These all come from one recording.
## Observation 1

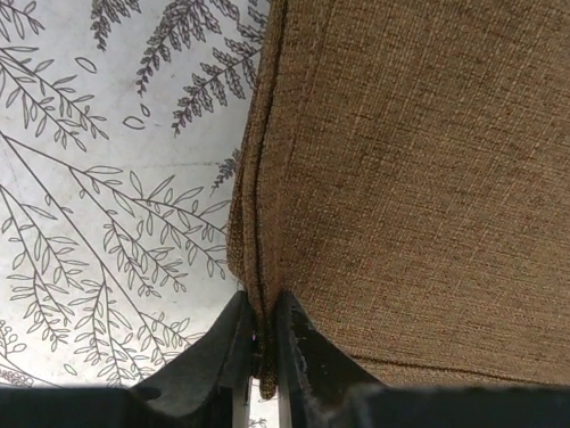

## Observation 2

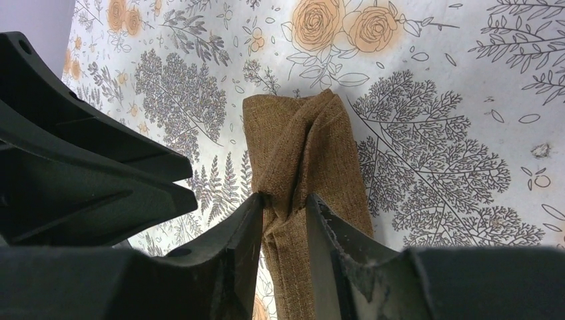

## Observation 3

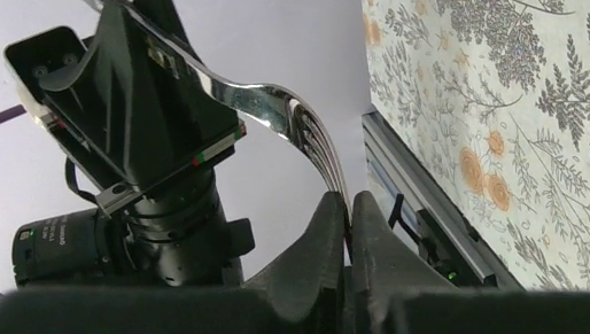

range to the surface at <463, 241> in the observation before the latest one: 15.3 centimetres
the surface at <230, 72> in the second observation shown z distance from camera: 24.0 centimetres
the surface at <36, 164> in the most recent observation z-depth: 63.3 centimetres
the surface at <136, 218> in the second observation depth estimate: 15.1 centimetres
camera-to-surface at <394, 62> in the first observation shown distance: 11.8 centimetres
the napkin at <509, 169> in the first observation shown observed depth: 13.3 centimetres
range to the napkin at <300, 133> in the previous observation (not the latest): 14.7 centimetres
